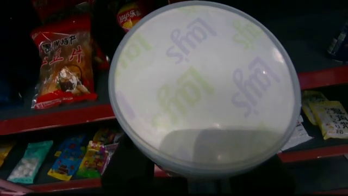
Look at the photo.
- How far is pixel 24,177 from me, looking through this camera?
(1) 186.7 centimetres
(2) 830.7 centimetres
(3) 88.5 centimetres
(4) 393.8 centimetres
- 3
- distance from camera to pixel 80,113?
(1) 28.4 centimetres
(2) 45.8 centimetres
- 2
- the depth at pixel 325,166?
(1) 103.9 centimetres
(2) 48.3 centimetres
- 1
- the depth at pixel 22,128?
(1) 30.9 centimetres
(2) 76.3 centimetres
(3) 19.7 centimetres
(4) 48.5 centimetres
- 4
